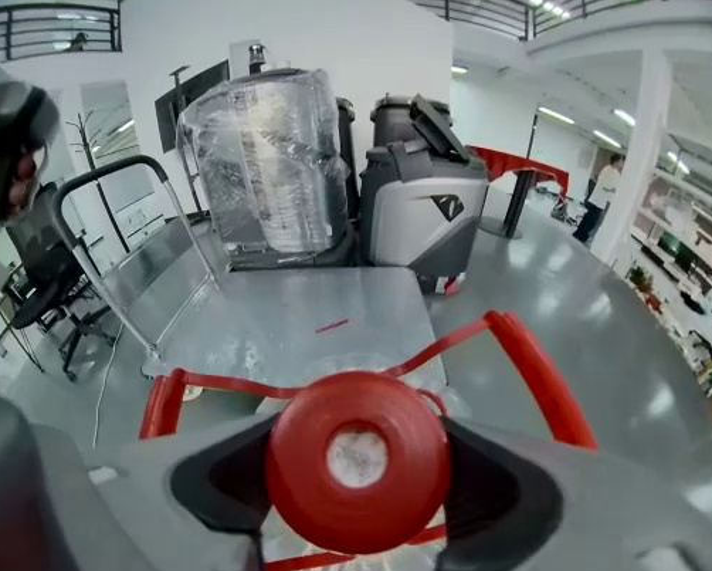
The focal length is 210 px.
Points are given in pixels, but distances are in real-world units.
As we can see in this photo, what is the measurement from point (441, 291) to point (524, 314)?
50.6 cm

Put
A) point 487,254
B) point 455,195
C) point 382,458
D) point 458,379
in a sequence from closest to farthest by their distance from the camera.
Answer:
point 382,458, point 458,379, point 455,195, point 487,254

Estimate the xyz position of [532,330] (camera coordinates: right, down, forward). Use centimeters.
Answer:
(93.8, 21.5, 93.1)

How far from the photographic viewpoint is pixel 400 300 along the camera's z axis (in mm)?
849

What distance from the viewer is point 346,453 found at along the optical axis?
0.240 ft

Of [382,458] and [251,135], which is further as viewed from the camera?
[251,135]

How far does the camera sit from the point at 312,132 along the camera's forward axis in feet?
2.70

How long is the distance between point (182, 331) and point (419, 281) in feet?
3.74

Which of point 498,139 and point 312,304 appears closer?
point 312,304

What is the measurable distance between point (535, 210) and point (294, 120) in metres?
4.07

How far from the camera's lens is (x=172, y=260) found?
756mm

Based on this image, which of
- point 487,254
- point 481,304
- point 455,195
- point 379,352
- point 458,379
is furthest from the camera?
point 487,254

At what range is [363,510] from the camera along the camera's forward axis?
6.3 cm

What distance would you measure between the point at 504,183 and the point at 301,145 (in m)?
4.46

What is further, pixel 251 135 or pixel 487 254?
pixel 487 254

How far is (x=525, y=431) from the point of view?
21.47 inches

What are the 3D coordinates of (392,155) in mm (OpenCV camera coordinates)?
(144, -532, 816)

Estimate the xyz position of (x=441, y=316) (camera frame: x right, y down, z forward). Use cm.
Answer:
(43.6, 15.0, 103.8)

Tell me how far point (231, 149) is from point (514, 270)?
1865mm

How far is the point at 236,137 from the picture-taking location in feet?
2.51

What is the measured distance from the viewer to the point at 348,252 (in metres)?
1.21

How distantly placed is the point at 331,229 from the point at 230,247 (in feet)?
1.86

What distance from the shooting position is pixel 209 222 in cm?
243.4
